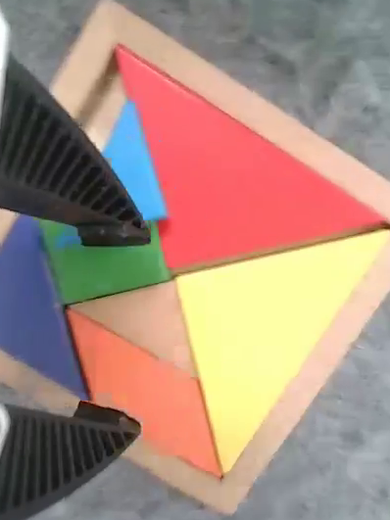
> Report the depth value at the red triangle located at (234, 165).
139 mm
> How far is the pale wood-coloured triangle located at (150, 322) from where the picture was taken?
143 mm
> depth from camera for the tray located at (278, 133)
139 mm
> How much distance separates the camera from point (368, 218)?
139 mm
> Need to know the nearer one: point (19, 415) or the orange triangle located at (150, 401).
point (19, 415)
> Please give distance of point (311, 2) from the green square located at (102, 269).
107 mm
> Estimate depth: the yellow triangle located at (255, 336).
143 mm
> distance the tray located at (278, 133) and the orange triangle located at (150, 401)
95 mm
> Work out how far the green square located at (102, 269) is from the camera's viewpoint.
142 mm
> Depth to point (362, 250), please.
140 mm
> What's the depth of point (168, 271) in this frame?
142 mm
